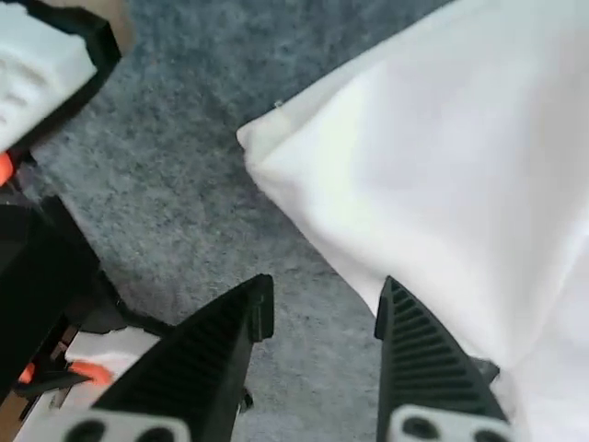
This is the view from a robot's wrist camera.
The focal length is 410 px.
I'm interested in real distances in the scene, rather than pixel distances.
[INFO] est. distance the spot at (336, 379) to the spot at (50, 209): 16.2 cm
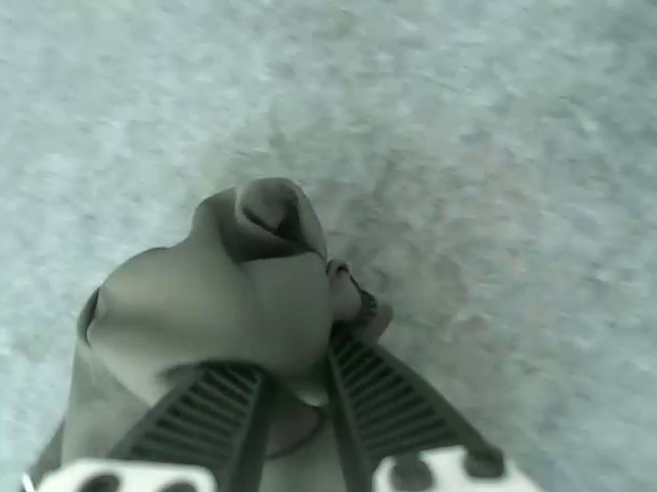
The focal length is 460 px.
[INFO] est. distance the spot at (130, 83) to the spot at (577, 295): 26.2 cm
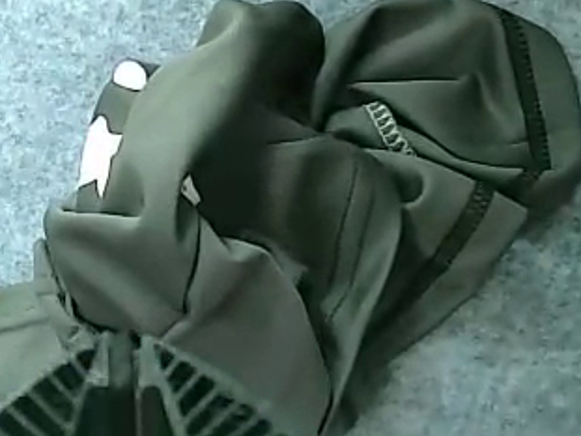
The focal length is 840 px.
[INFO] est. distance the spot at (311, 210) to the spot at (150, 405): 14.9 cm
